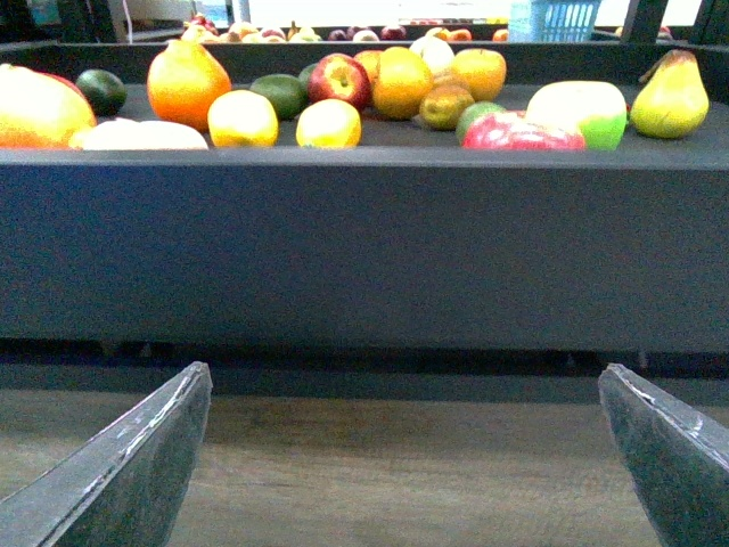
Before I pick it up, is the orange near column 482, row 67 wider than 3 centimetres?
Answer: yes
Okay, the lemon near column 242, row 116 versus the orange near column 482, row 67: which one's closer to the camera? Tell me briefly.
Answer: the lemon
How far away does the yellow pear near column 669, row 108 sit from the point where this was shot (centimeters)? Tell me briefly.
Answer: The depth is 48.5 centimetres.
